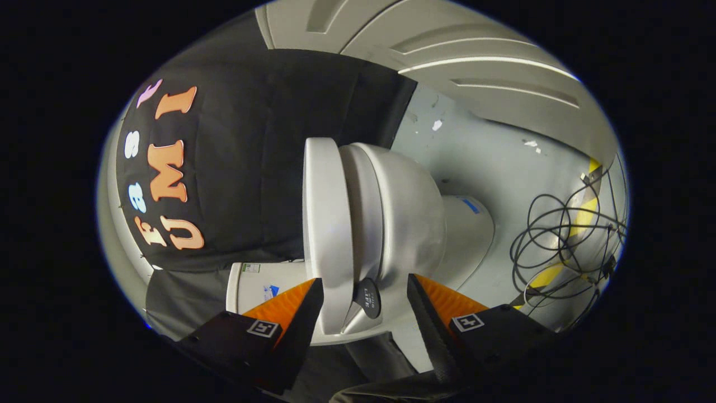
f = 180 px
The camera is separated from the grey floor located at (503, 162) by 45 cm.
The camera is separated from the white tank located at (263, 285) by 48 cm.
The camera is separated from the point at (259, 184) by 102 cm.
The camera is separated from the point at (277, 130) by 87 cm.
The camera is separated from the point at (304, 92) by 79 cm.
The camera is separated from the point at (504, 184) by 44 cm.
